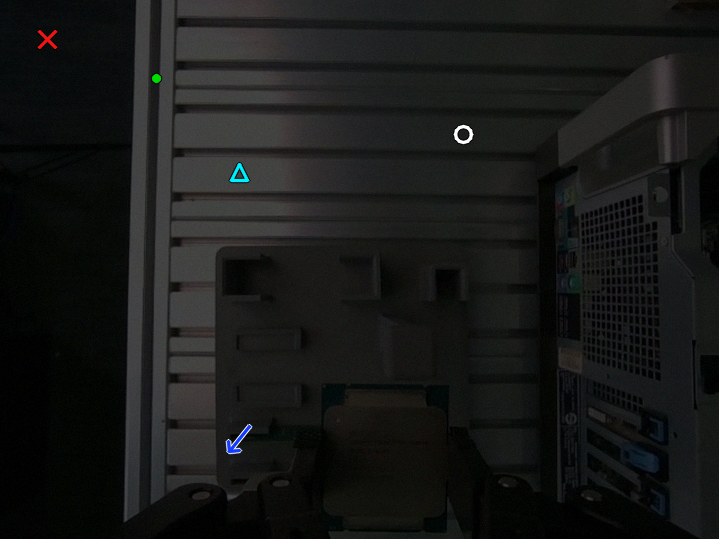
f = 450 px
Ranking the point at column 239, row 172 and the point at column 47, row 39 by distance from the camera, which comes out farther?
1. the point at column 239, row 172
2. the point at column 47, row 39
2. the point at column 47, row 39
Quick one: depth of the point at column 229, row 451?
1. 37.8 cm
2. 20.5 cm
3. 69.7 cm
1. 37.8 cm
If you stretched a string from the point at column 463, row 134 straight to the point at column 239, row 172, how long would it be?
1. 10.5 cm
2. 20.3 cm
2. 20.3 cm
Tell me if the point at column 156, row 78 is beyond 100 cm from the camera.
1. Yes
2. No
2. No
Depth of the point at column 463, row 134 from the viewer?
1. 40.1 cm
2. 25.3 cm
1. 40.1 cm
